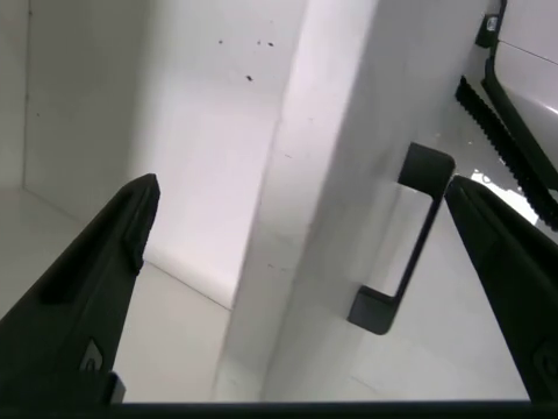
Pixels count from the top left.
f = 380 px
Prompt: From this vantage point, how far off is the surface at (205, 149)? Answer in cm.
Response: 33.4 cm

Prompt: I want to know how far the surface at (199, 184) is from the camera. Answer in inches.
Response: 13.5 in

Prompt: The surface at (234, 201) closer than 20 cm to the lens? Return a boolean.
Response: false

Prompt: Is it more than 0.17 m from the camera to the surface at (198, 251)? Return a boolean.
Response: true

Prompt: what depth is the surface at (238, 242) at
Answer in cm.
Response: 34.1 cm

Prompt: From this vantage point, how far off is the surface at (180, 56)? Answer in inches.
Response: 12.8 in

